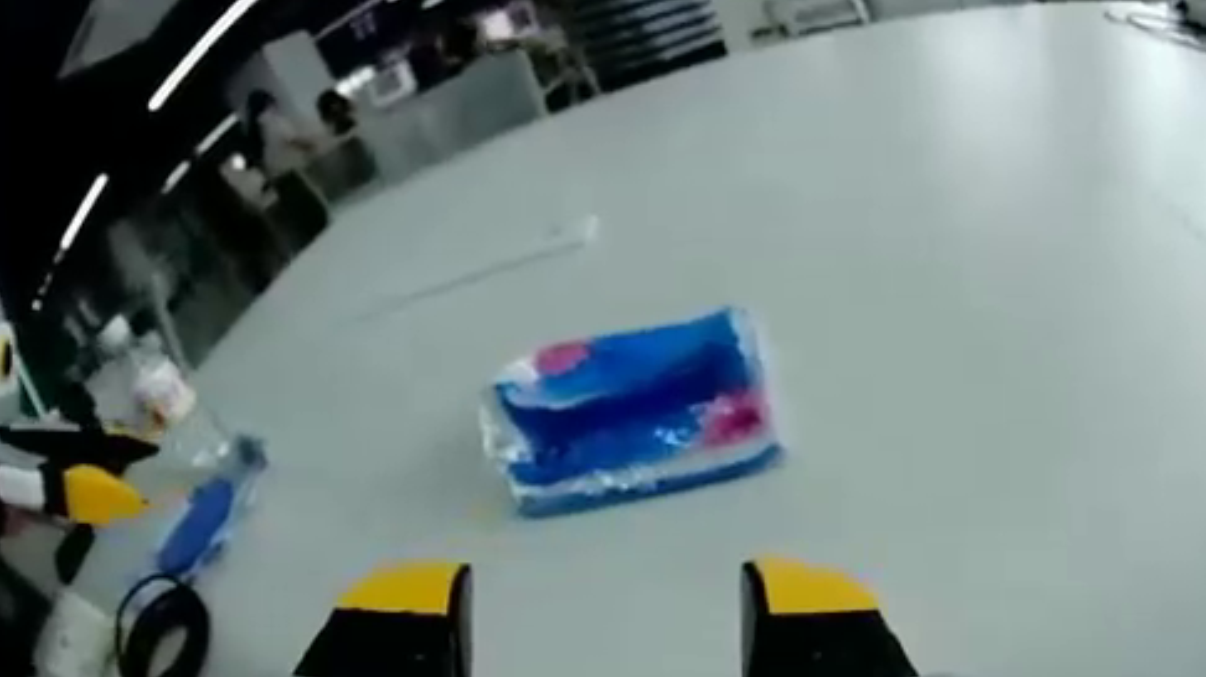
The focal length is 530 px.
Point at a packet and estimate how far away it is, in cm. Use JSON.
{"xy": [636, 410], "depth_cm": 24.5}
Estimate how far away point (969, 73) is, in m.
0.446
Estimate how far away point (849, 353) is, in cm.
23.6
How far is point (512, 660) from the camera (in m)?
0.178
